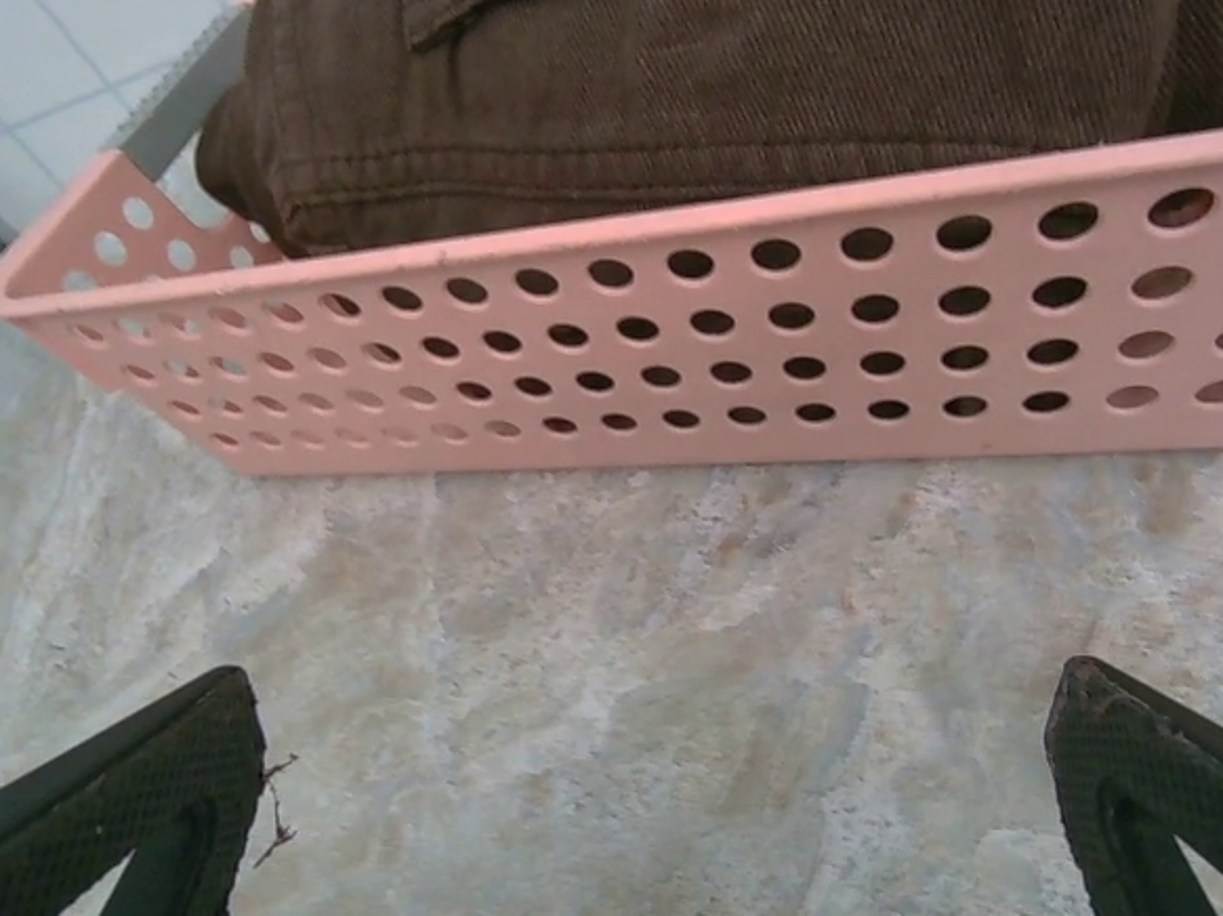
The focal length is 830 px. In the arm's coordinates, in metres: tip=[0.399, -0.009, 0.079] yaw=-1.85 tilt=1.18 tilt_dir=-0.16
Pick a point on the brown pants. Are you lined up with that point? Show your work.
Brown pants: at (768, 66)
Where the gripper would land, going straight down: (765, 854)
Error right in the image ≈ 0.027 m
Error up in the image ≈ 0.108 m
Image right, in the arm's axes = (cos(yaw), sin(yaw)) = (cos(-1.85), sin(-1.85)) = (-0.276, -0.961)
Image up, in the arm's axes = (-sin(yaw), cos(yaw)) = (0.961, -0.276)
Move = error right * image right + error up * image up = 0.027 * (-0.276, -0.961) + 0.108 * (0.961, -0.276) = (0.096, -0.056) m
Goal = tip + move = (0.399, -0.009) + (0.096, -0.056) = (0.495, -0.065) m
Length of the move = sqrt(0.096^2 + (-0.056)^2) = 0.111 m
Lined up (within 0.02 m)? 0.111 >= 0.02, so no
